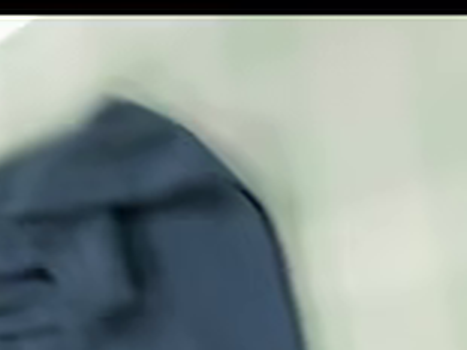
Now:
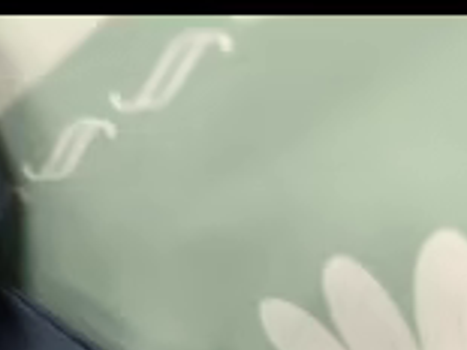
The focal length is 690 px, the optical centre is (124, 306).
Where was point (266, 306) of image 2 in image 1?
out of view
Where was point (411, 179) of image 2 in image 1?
out of view
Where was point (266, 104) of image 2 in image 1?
out of view
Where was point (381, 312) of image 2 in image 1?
out of view
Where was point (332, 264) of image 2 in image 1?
out of view
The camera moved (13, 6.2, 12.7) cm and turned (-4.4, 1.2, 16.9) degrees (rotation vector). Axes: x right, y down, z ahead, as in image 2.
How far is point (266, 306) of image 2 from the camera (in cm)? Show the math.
Match in image 1: out of view, so can't triangulate
Depth by eye ~ 17.7 cm
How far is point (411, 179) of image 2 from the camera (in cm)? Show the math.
Match in image 1: out of view, so can't triangulate
Depth by eye ~ 14.8 cm
